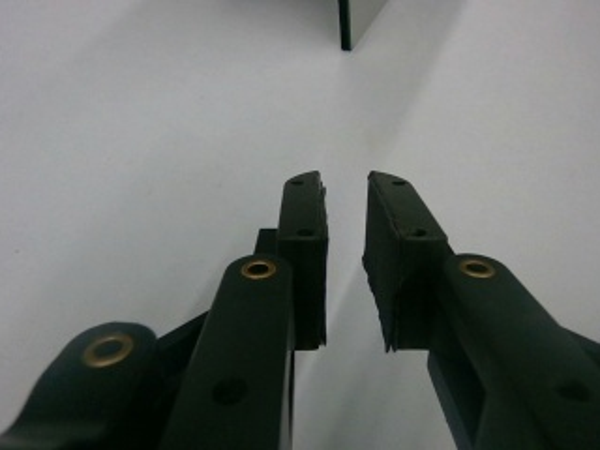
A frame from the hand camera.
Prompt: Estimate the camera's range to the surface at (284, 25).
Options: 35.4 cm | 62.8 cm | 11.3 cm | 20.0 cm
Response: 20.0 cm

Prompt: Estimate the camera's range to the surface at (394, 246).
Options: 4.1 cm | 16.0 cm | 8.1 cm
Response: 8.1 cm

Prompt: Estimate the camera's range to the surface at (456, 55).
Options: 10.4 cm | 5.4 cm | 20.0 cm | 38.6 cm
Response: 20.0 cm

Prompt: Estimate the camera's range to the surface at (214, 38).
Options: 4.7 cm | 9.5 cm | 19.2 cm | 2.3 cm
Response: 19.2 cm

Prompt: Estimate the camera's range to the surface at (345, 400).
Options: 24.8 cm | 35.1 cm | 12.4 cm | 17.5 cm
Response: 12.4 cm

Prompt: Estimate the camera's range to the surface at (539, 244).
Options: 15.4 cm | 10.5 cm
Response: 15.4 cm

